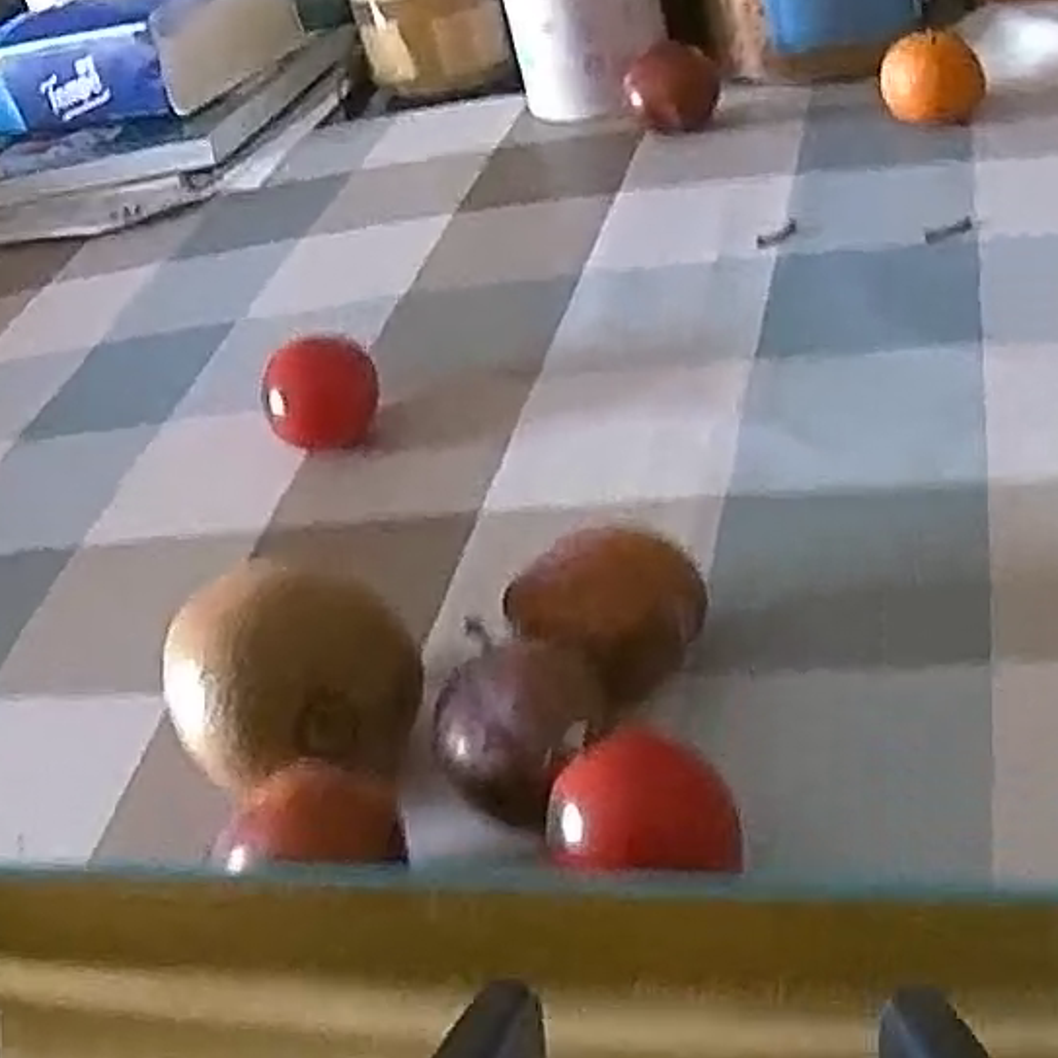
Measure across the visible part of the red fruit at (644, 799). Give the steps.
Actual size ≈ 3.2 cm
Edge pixels: (550, 798), (733, 801)
Apparent size = √((733 − 550)² + (801 − 798)²) = 183 px
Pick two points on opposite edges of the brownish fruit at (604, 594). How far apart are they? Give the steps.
Actual size ≈ 3.6 cm
Edge pixels: (549, 550), (683, 657)
Apparent size = √((683 − 549)² + (657 − 550)²) = 171 px
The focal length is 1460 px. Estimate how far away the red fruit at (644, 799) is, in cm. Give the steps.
Distance from the camera = focal length × actual size ÷ apparent size = 1460 × 3.2 ÷ 183 = 25.5 cm
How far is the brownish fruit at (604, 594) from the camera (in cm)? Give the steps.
Distance from the camera = focal length × actual size ÷ apparent size = 1460 × 3.6 ÷ 171 = 30.7 cm
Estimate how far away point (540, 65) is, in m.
0.572
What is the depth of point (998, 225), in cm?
45.0
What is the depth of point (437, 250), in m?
0.506
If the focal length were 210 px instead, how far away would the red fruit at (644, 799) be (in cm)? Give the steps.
Distance from the camera = focal length × actual size ÷ apparent size = 210 × 3.2 ÷ 183 = 3.7 cm
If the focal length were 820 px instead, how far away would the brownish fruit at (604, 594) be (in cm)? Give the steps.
Distance from the camera = focal length × actual size ÷ apparent size = 820 × 3.6 ÷ 171 = 17.3 cm
